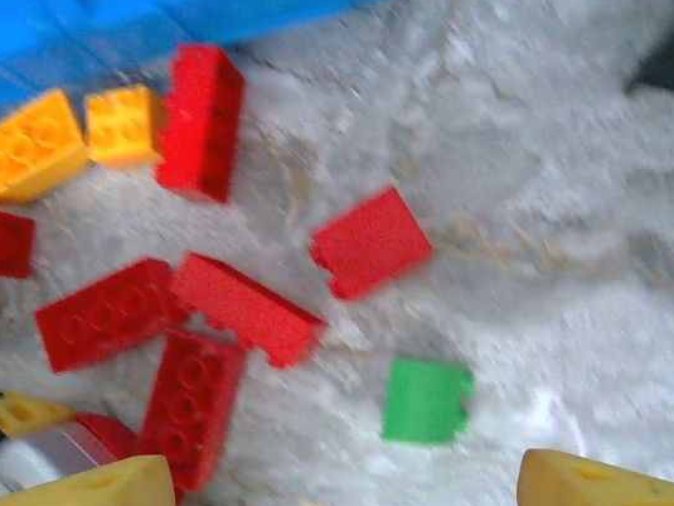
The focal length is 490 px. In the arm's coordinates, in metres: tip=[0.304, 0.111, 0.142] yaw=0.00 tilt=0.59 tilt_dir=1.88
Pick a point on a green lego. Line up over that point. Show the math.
Green lego: at (423, 413)
Where the gripper would land: (395, 412)
Offset right in the image ≈ 0.010 m
Offset up in the image ≈ -0.001 m
Image right, in the arm's axes = (cos(yaw), sin(yaw)) = (cos(0.00), sin(0.00)) = (1.000, 0.000)
Image up, in the arm's axes = (-sin(yaw), cos(yaw)) = (0.000, 1.000)
Move = offset right × image right + offset up × image up = 0.010 × (1.000, 0.000) + (-0.001) × (0.000, 1.000) = (0.010, -0.001) m
Target = tip + move = (0.304, 0.111) + (0.010, -0.001) = (0.314, 0.110) m
Distance to move = √(0.010² + (-0.001)²) = 0.010 m
Already lined up (within 0.02 m)? 0.010 < 0.02, so yes
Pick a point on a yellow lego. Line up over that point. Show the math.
Yellow lego: at (27, 154)
Where the gripper would land: (395, 412)
Offset right in the image ≈ -0.179 m
Offset up in the image ≈ 0.122 m
Image right, in the arm's axes = (cos(yaw), sin(yaw)) = (cos(0.00), sin(0.00)) = (1.000, 0.000)
Image up, in the arm's axes = (-sin(yaw), cos(yaw)) = (0.000, 1.000)
Move = offset right × image right + offset up × image up = -0.179 × (1.000, 0.000) + 0.122 × (0.000, 1.000) = (-0.179, 0.122) m
Target = tip + move = (0.304, 0.111) + (-0.179, 0.122) = (0.125, 0.233) m
Distance to move = √((-0.179)² + 0.122²) = 0.217 m
Already lined up (within 0.02 m)? 0.217 ≥ 0.02, so no
